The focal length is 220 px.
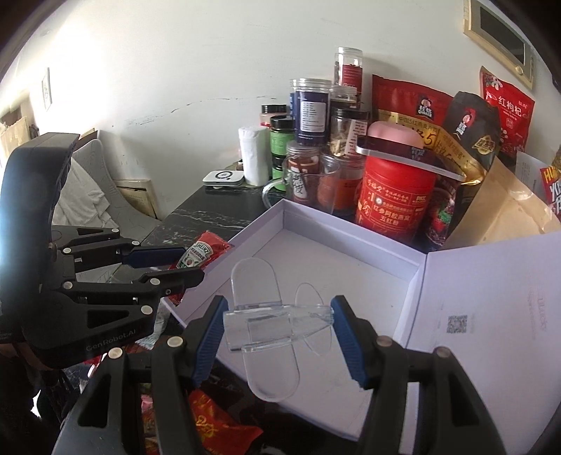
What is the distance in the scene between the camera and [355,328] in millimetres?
83

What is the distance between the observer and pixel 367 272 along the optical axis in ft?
0.980

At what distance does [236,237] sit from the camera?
28.3 centimetres

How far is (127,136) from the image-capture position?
2.323 feet

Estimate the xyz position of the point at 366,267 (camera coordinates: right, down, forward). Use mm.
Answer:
(131, 38, 305)

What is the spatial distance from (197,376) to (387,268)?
0.299 m

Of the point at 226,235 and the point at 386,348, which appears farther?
the point at 226,235

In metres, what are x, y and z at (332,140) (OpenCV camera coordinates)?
(0.093, -0.178, 0.338)

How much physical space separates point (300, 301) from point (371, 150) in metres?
0.205

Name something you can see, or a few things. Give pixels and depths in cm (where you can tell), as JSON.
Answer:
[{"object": "packet", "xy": [201, 252]}, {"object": "clear acrylic stand", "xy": [266, 329]}, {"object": "box", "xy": [351, 256], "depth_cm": 32.2}]

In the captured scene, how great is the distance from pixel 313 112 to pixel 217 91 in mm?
375

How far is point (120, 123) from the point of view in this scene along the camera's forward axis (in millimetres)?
668

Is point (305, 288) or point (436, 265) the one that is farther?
point (305, 288)

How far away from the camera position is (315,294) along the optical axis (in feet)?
0.904

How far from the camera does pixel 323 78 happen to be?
408mm

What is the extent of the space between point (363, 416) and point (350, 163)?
14.36 inches

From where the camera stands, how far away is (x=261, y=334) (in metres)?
0.112

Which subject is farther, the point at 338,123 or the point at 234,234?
the point at 234,234
